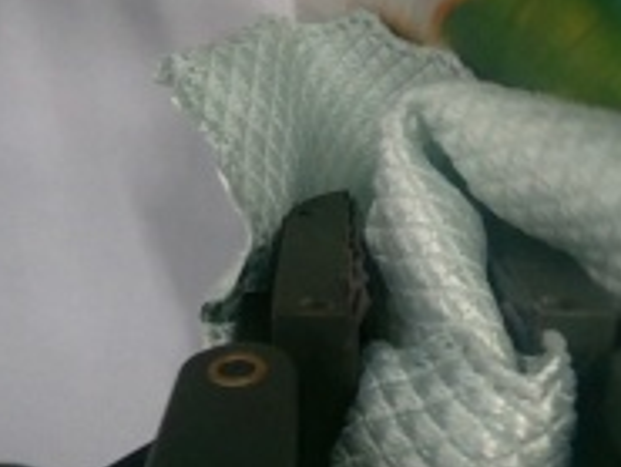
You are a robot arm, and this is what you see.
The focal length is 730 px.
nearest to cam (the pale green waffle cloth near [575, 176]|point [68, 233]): pale green waffle cloth near [575, 176]
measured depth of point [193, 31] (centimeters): 15.4
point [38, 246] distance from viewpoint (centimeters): 13.7
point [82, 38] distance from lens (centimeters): 15.6
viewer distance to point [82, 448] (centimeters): 12.2
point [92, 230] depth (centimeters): 13.8
